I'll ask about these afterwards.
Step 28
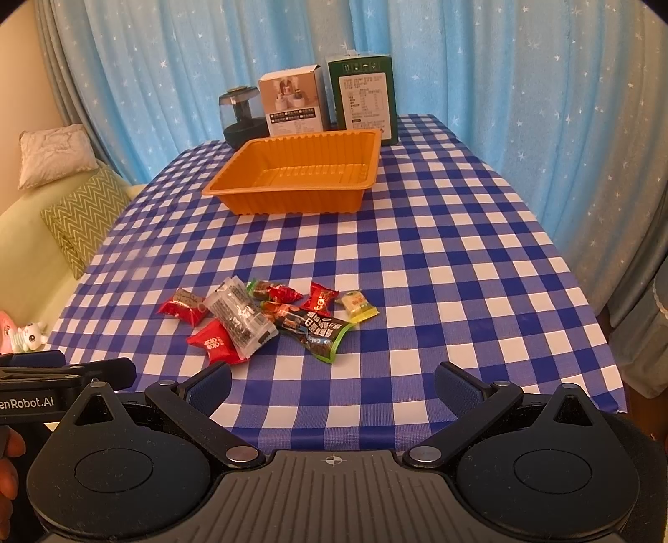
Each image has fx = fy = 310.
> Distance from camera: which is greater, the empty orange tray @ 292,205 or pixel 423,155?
pixel 423,155
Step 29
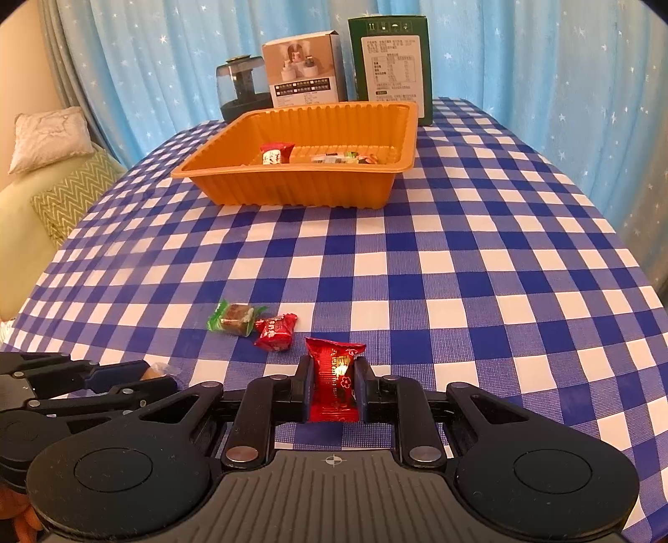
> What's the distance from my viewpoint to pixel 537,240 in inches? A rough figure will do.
10
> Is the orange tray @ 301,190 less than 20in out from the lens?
yes
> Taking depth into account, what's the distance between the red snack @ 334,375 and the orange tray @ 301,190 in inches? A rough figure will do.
9
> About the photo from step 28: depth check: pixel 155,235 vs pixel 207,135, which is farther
pixel 207,135
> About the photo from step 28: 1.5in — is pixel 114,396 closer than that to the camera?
no
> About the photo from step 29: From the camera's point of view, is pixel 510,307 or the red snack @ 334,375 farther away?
pixel 510,307
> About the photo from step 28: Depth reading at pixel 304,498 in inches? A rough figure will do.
2
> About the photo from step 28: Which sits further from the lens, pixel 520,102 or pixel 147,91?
pixel 147,91
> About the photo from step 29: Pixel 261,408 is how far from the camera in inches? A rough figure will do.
3
